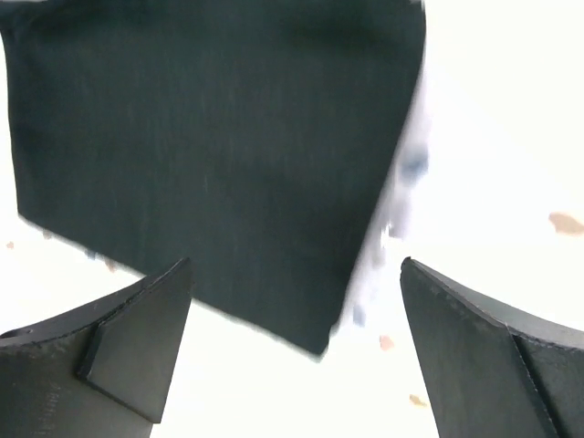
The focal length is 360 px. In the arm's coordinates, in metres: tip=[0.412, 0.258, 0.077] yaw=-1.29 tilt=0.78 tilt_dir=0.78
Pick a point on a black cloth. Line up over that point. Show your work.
Black cloth: pixel (220, 132)
Spot straight below the gripper: (334, 241)
Error right in the image ≈ -0.070 m
Error up in the image ≈ 0.057 m
Image right, in the arm's axes = (cos(yaw), sin(yaw)) = (cos(-1.29), sin(-1.29)) = (0.277, -0.961)
Image up, in the arm's axes = (-sin(yaw), cos(yaw)) = (0.961, 0.277)
Move = error right × image right + error up × image up = -0.070 × (0.277, -0.961) + 0.057 × (0.961, 0.277) = (0.035, 0.083) m
Goal = tip + move = (0.412, 0.258) + (0.035, 0.083) = (0.447, 0.341) m
Length of the move = √(0.035² + 0.083²) = 0.090 m
Lined up to begin with (within 0.02 m)? 0.090 ≥ 0.02, so no
